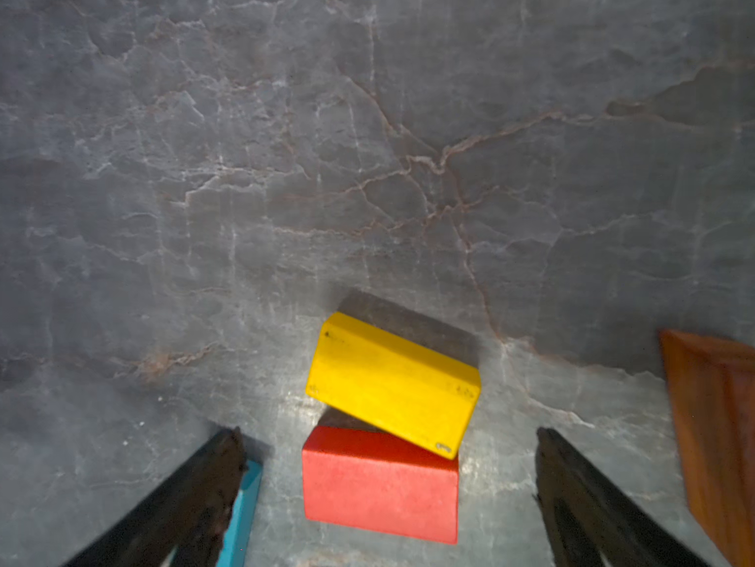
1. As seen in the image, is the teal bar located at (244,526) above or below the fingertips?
below
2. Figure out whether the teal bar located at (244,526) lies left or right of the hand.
left
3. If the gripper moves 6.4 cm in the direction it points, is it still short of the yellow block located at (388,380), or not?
no
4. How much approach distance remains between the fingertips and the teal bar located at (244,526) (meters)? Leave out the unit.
0.020
